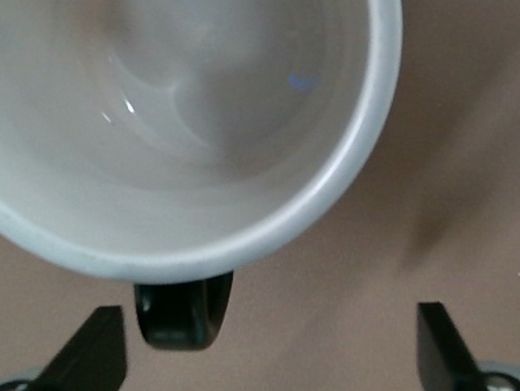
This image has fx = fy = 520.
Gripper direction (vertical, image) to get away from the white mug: down.
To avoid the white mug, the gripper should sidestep right.
